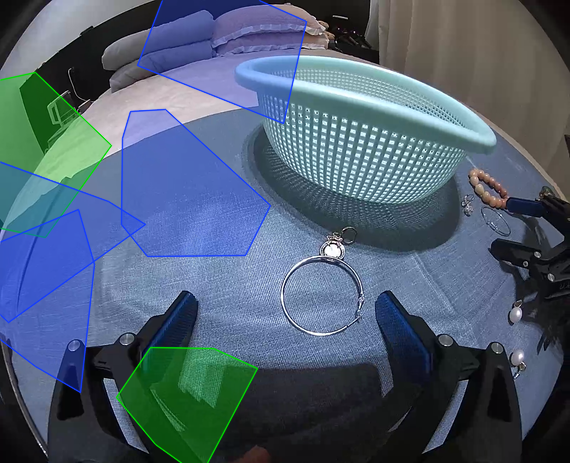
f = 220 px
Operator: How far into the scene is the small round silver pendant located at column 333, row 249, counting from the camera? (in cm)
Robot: 12.0 cm
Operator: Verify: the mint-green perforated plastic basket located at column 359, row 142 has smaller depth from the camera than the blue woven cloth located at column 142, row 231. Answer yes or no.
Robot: yes
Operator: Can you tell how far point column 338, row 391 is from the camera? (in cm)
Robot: 7.4 cm
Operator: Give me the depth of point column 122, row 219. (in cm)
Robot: 13.4 cm
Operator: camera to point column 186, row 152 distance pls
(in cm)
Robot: 18.4 cm
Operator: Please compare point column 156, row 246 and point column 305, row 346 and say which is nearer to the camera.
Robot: point column 305, row 346
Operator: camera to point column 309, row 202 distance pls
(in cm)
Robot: 14.2 cm
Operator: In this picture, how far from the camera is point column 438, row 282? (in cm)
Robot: 10.5 cm
